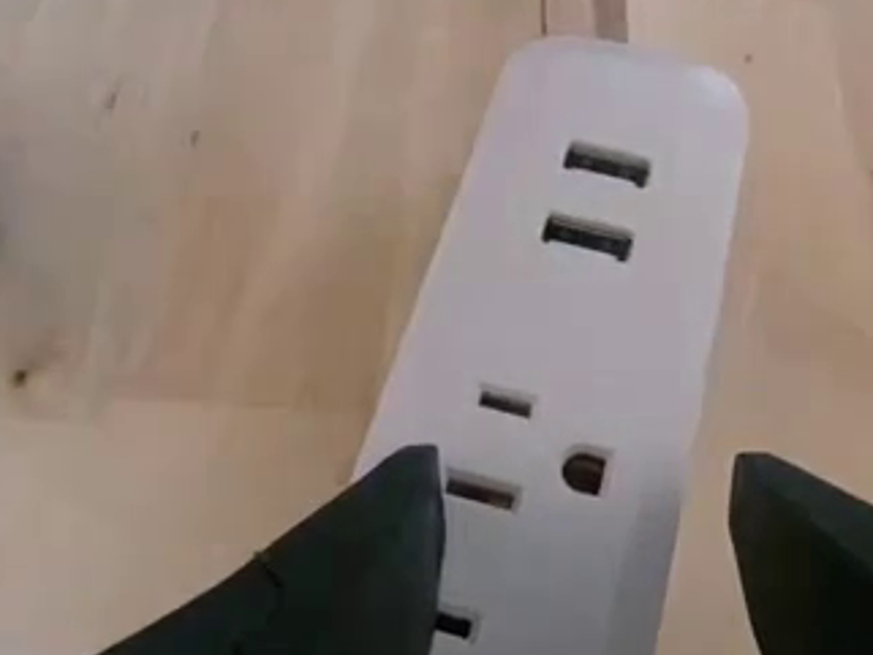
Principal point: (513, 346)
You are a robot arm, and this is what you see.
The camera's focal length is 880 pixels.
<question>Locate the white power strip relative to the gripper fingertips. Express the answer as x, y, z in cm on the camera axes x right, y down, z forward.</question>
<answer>(-0.6, -1.4, 0.8)</answer>
